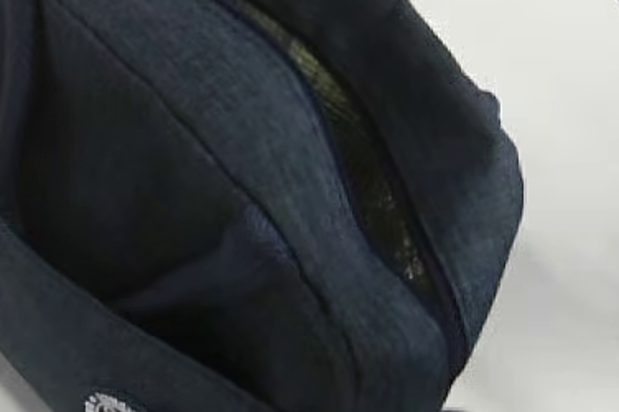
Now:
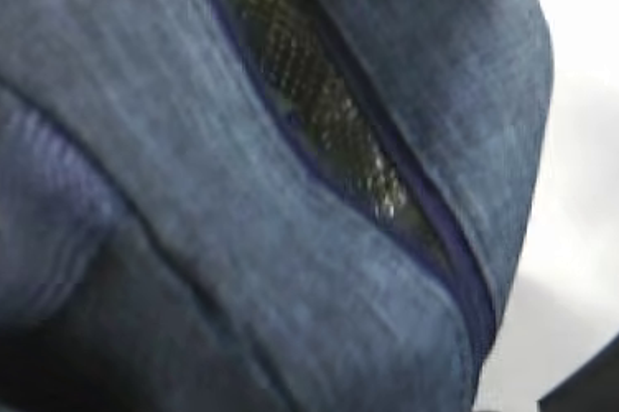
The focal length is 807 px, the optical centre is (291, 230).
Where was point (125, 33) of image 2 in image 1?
[295, 168]
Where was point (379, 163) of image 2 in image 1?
[406, 243]
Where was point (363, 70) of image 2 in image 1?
[406, 188]
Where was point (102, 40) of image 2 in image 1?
[285, 171]
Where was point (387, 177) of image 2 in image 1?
[411, 253]
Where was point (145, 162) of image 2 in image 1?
[300, 235]
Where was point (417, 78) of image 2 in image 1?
[438, 199]
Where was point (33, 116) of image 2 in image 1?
[256, 207]
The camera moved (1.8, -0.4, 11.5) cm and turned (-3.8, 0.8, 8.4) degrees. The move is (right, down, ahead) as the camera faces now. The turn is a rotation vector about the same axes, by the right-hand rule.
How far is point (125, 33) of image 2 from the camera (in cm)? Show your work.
In image 1: (295, 168)
Lens distortion: small
Without the rotation = (295, 168) rotated by (3.8, -0.8, -8.4) degrees = (271, 115)
Disparity in x = 271 - 125 = 146 px
Pixels from centre = 271 - 291 = -20 px
Depth = (focal length * move right - pixels from centre * move ahead) / disparity = (807 * 1.8 - (-20) * 11.5) / 146 = (1452.6 - (-230)) / 146 = 1682.6 / 146 = 11.5 cm
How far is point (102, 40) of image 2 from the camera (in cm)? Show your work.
In image 1: (285, 171)
Lens distortion: small
Without the rotation = (285, 171) rotated by (3.8, -0.8, -8.4) degrees = (261, 119)
Disparity in x = 261 - 102 = 159 px
Pixels from centre = 261 - 291 = -30 px
Depth = (focal length * move right - pixels from centre * move ahead) / disparity = (807 * 1.8 - (-30) * 11.5) / 159 = (1452.6 - (-345)) / 159 = 1797.6 / 159 = 11.3 cm
